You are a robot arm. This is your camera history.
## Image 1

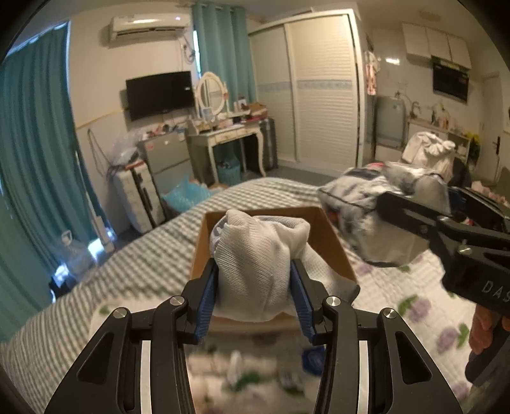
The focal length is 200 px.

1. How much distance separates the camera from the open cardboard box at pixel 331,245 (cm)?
Somewhere near 30 centimeters.
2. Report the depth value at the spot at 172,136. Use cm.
150 centimeters or so.
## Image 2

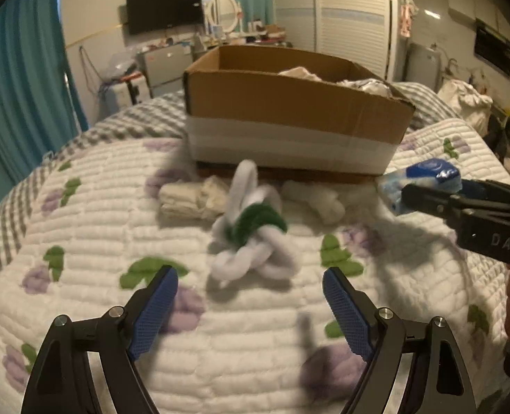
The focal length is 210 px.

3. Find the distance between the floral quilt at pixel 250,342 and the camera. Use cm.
I'd say 11 centimeters.
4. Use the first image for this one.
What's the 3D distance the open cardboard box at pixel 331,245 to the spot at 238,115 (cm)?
~208 centimeters
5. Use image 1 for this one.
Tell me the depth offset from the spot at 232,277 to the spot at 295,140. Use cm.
My estimate is 224 centimeters.
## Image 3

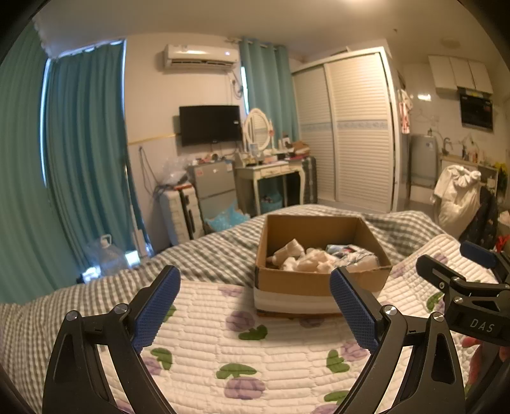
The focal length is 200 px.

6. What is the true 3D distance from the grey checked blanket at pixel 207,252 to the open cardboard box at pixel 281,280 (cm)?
Looks like 26 centimeters.
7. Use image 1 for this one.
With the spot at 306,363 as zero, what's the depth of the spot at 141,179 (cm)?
Just about 117 centimeters.
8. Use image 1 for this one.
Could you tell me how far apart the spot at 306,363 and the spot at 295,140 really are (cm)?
They're about 247 centimeters apart.
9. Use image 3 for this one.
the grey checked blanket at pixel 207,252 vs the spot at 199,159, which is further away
the spot at 199,159
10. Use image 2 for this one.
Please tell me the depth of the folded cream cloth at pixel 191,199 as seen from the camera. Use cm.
Estimated at 16 centimeters.
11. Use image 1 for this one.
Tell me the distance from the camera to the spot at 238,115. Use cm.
About 201 centimeters from the camera.
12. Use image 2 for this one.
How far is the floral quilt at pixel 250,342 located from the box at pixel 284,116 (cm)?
I get 16 centimeters.
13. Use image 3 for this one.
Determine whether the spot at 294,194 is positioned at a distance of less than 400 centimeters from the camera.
yes
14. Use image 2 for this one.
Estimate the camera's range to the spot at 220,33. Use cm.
Maybe 155 centimeters.
